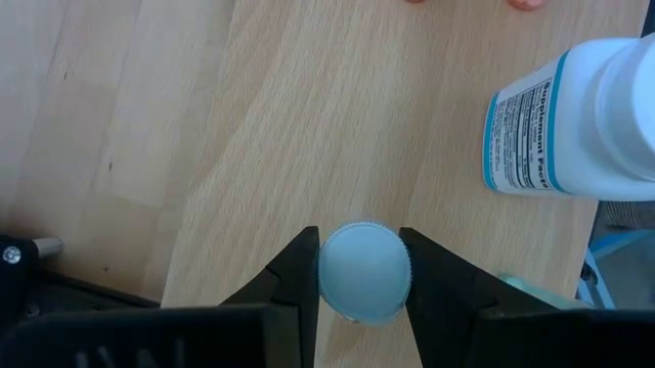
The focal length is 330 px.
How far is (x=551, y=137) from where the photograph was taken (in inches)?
4.19

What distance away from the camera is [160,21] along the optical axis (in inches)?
8.27

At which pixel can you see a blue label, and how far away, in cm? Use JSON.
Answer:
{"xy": [526, 133], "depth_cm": 12.0}

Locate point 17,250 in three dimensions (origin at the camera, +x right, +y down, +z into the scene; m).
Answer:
(-0.178, 0.036, 0.187)

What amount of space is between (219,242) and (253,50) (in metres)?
0.10

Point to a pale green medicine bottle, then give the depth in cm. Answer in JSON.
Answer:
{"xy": [364, 271], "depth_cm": 8.9}

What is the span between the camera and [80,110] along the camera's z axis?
211mm

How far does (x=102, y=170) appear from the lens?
211 millimetres

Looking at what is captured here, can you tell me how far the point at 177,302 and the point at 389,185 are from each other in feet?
0.39

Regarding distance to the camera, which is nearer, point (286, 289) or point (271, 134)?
point (286, 289)

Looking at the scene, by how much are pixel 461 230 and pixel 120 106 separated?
217 mm

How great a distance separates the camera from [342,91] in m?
0.16

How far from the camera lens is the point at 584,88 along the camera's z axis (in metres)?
0.10

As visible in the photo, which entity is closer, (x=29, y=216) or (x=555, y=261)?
(x=555, y=261)

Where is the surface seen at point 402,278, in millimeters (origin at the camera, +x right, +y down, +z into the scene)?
(19, 24, 88)

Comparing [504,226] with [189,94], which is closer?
[504,226]

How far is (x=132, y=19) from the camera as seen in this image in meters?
0.21

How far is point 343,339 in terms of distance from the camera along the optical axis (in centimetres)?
16.2

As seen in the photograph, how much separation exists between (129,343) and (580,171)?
0.384ft
